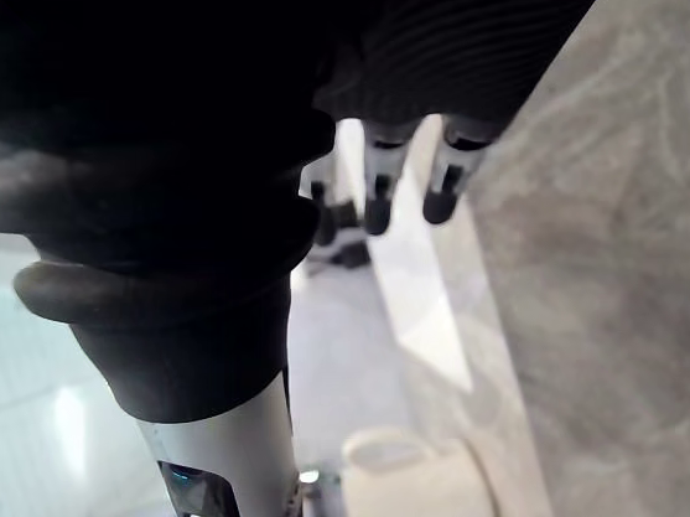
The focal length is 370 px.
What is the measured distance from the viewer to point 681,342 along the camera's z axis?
20.0 cm

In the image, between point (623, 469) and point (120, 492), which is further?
point (120, 492)

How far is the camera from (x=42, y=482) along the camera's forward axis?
72.6 centimetres

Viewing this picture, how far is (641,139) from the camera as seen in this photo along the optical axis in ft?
0.665

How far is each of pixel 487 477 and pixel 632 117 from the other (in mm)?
270

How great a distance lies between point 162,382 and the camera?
5.6 cm

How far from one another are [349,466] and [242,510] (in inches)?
11.61

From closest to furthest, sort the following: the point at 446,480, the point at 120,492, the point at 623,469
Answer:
1. the point at 623,469
2. the point at 446,480
3. the point at 120,492

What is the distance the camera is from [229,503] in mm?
67

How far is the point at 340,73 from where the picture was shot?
0.203 ft

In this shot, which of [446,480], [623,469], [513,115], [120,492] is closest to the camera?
[513,115]

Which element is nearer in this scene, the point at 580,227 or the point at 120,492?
the point at 580,227

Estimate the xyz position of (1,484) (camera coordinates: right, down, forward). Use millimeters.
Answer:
(-693, 455, 729)

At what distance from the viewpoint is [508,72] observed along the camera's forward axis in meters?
0.071

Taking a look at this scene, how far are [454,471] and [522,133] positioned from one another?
0.884ft

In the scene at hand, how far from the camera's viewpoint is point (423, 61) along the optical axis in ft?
0.211

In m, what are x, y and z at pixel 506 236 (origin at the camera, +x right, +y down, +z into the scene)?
(0.087, -0.012, 0.202)

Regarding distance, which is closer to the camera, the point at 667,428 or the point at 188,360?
the point at 188,360

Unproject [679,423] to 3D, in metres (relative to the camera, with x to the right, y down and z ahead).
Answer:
(0.185, 0.091, 0.198)

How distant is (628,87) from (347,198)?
0.420m

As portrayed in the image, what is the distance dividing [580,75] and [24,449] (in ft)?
3.441

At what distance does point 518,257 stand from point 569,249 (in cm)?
2.8

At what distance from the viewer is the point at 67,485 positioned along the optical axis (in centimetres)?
72.5
